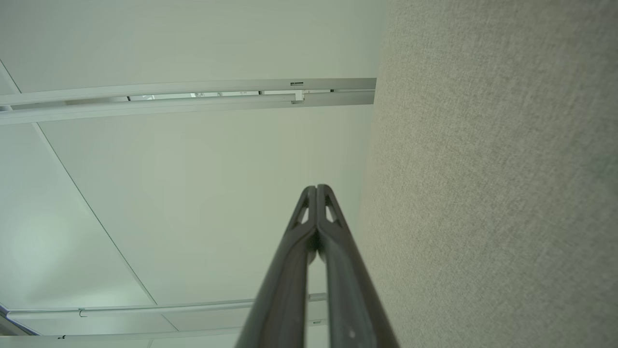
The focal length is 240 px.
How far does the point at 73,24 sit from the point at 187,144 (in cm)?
36.8

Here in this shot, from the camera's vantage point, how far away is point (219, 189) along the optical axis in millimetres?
778

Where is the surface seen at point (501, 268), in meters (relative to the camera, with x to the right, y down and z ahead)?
(0.124, 0.062, 0.149)

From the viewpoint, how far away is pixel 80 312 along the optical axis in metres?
1.06

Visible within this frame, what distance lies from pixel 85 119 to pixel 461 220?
862 millimetres

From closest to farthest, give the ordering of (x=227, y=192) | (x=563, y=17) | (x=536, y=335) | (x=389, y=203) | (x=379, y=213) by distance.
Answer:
(x=563, y=17) → (x=536, y=335) → (x=389, y=203) → (x=379, y=213) → (x=227, y=192)

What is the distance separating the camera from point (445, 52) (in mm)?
193

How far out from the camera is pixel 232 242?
914 millimetres

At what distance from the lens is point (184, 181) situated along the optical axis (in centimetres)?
74.9

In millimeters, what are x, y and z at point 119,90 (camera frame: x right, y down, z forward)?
(-485, -212, 595)

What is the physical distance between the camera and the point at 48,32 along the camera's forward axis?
20.74 inches

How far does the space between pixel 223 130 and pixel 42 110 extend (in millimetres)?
472

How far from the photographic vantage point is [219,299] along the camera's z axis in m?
1.10

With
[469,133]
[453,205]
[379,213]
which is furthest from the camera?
[379,213]

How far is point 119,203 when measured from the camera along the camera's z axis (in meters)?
0.77

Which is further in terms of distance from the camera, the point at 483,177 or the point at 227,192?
the point at 227,192

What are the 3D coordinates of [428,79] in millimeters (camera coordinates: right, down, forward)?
(112, -87, 219)

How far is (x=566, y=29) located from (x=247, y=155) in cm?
69.6

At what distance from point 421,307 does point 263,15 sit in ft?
2.09

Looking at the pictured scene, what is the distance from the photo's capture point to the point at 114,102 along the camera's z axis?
0.61m

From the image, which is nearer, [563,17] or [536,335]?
[563,17]

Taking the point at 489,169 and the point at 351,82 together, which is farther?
the point at 351,82

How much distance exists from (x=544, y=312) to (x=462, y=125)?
126 millimetres
